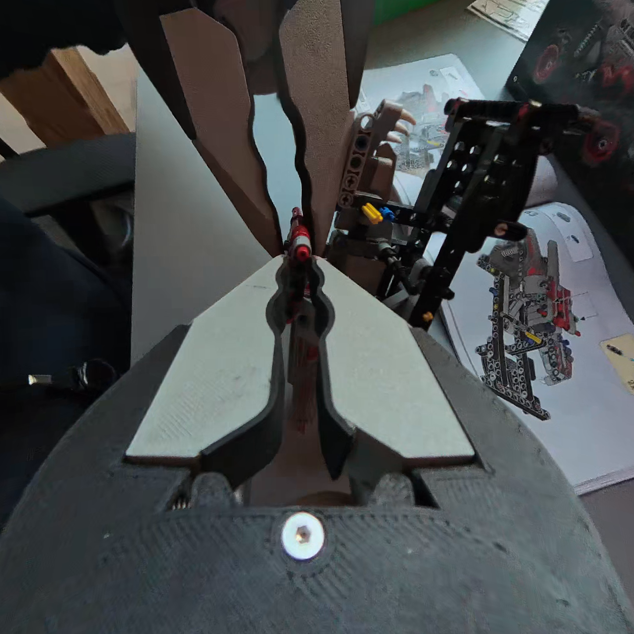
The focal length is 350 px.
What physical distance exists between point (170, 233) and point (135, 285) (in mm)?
51

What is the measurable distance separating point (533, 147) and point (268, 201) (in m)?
0.100

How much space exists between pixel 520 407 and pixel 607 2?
27.7 centimetres

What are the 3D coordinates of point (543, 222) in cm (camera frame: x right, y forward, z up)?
(17.0, 27.1, 7.3)

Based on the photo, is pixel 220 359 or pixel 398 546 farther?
pixel 220 359

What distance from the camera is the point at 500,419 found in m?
0.075

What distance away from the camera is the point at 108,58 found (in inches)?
54.37

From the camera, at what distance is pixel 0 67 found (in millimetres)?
264

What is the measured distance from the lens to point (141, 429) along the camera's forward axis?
69 millimetres

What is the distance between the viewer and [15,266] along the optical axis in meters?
0.257

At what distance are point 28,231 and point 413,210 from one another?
31.0 cm

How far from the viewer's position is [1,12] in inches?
8.84

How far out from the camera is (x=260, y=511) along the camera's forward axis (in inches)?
2.15

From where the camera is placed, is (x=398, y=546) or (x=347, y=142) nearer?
(x=398, y=546)

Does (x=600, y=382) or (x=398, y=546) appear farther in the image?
(x=600, y=382)

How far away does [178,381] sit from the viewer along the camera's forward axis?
79mm

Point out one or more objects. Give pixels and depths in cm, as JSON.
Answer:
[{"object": "dark lego box", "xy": [632, 77], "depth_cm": 23.3}, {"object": "open instruction booklet", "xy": [609, 373], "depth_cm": 25.0}]

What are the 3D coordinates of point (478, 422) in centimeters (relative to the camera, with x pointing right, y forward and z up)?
(3.2, 7.4, -2.1)
